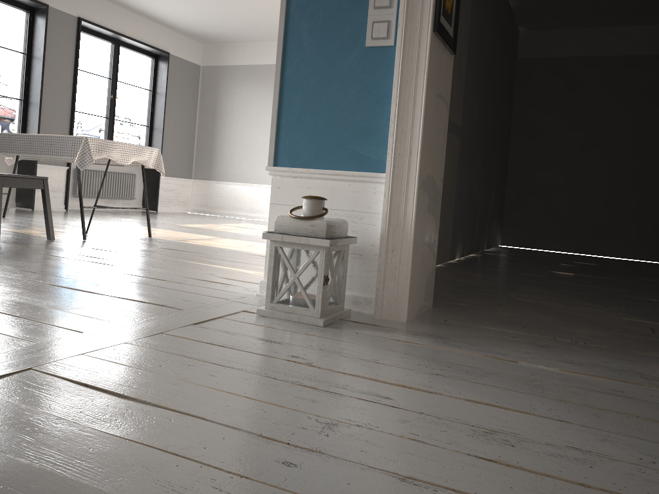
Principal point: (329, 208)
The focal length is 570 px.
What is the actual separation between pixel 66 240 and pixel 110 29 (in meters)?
4.99

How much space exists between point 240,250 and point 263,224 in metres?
3.78

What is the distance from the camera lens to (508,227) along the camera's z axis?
7935 mm

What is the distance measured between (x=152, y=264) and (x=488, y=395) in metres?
2.38

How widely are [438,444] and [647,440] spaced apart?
505mm

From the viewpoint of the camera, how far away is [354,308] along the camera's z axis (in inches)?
94.4

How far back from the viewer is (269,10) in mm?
7918

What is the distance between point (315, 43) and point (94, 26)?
6534mm

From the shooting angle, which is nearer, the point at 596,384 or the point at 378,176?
the point at 596,384

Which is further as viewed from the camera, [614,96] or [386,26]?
[614,96]

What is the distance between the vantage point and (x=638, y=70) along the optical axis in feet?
24.0

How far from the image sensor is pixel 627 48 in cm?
735

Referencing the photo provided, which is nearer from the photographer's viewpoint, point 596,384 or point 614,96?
point 596,384

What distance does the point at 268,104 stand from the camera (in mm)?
9561

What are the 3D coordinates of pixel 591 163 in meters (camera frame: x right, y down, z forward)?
(3.46, -0.59, 7.51)

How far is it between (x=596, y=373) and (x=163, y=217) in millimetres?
7158

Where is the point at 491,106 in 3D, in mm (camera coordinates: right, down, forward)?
(1810, -1133, 6341)

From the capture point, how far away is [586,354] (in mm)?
2011

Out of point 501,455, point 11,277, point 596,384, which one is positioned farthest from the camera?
point 11,277

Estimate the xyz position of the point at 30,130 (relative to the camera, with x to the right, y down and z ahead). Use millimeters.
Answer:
(-3826, -989, 7287)

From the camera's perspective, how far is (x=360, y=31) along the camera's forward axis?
7.96ft

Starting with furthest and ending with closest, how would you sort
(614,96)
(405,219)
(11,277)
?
1. (614,96)
2. (11,277)
3. (405,219)

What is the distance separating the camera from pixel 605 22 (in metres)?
7.28
